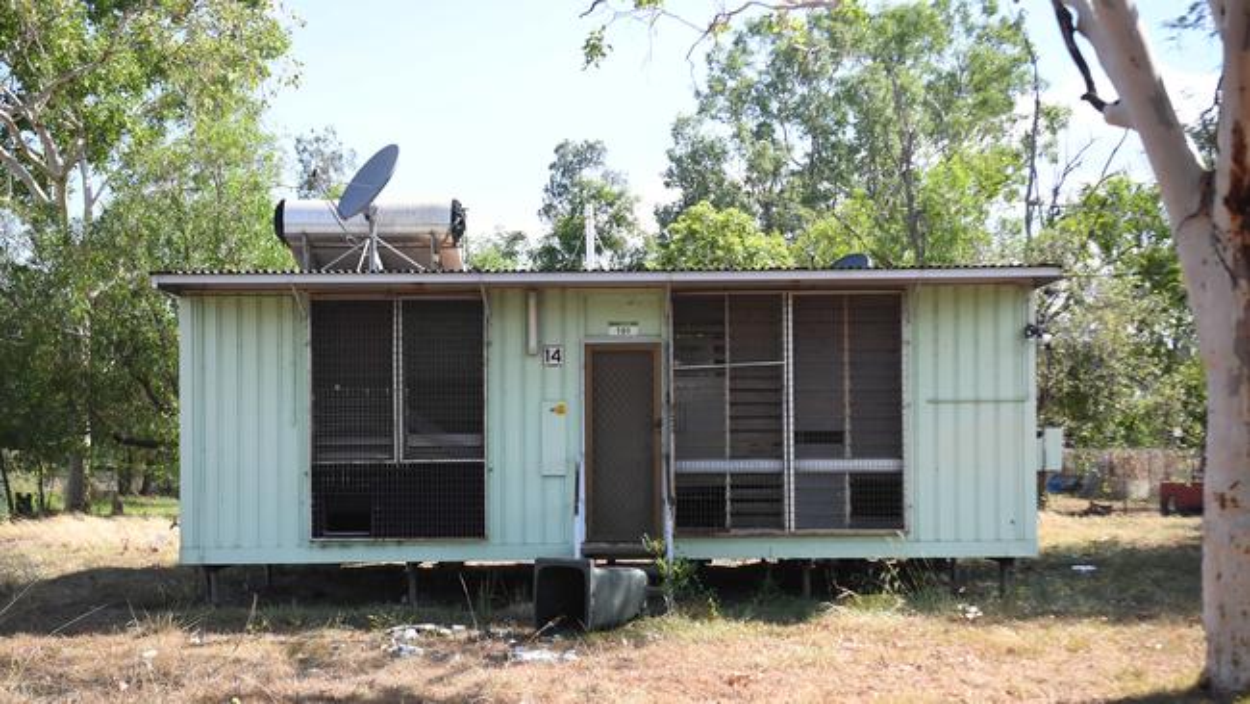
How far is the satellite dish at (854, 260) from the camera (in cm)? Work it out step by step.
Edge pixels: (831, 264), (874, 264)
Physical size ≈ 39.9 cm
Size in the image = 874 − 831 = 43 px
Focal length ≈ 1170 px
Distance from the camera = focal length × physical size ÷ size in the image = 1170 × 39.9 ÷ 43 = 1085.7 cm
